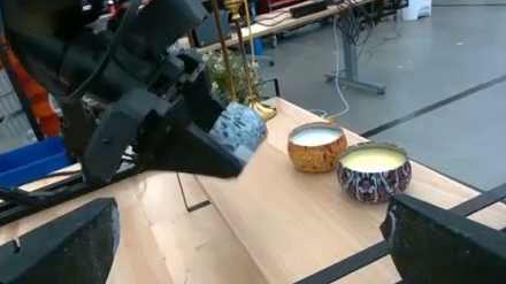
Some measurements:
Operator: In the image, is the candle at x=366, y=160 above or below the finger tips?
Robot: above
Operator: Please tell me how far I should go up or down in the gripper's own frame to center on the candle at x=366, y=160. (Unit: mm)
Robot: 74 mm down
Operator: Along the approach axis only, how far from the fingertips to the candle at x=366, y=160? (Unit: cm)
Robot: 21.1 cm
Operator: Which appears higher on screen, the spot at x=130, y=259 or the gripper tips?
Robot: the gripper tips
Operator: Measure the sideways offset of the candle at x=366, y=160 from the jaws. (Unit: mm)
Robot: 125 mm to the right
